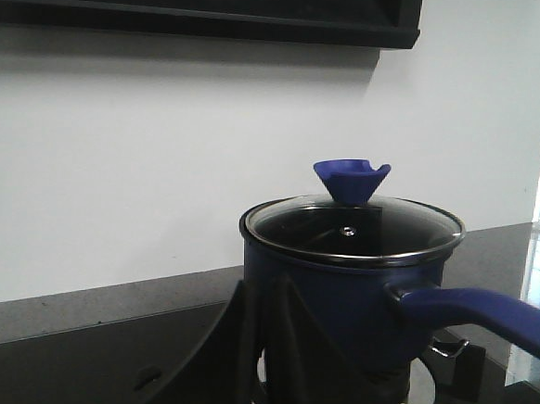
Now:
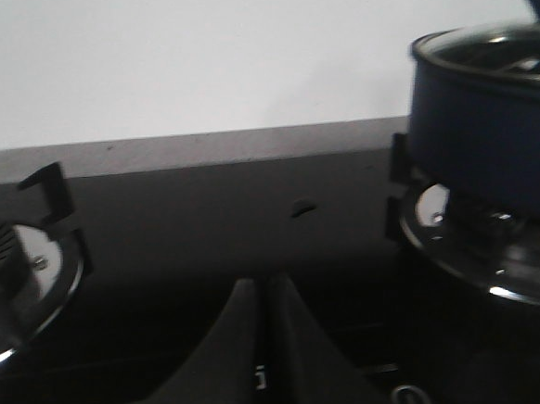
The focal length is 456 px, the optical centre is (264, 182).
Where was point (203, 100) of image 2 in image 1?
[52, 260]
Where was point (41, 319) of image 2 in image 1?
out of view
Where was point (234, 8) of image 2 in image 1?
[87, 173]
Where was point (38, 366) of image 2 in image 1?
out of view
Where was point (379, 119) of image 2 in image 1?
[233, 268]
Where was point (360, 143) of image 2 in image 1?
[214, 295]
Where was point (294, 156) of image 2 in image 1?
[148, 314]
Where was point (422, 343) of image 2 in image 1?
out of view
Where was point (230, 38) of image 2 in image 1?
[83, 200]
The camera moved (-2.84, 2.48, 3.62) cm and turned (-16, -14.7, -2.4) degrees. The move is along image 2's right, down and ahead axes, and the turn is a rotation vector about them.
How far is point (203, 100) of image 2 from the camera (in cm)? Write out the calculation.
Match in image 1: (52, 260)
Lens distortion: small
Corrected for the turn = (52, 260) rotated by (16, 14.7, 2.4) degrees = (183, 124)
Parallax in y = 124 - 100 = 24 px
Pixels from centre = 124 - 182 = -58 px
Depth = (focal length * move down - pixels from centre * move ahead) / parallax = (456 * 2.48 - (-58) * 3.62) / 24 = (1130.88 - (-209.96)) / 24 = 1340.84 / 24 = 55.9 cm
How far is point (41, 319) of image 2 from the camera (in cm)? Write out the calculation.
Match in image 1: out of view, so can't triangulate
Depth ~ 30.8 cm
